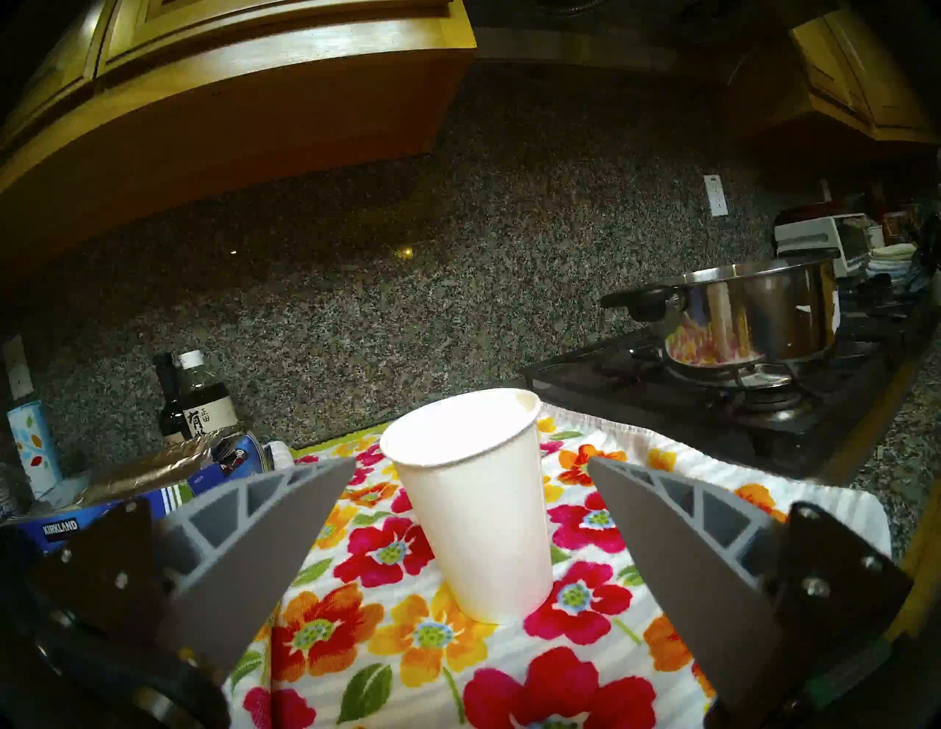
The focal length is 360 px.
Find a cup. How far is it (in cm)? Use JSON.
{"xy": [473, 509], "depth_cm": 15.1}
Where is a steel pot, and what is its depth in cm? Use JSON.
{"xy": [752, 317], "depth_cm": 27.6}
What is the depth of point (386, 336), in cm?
63.7
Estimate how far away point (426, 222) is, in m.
0.641
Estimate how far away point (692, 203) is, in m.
0.836
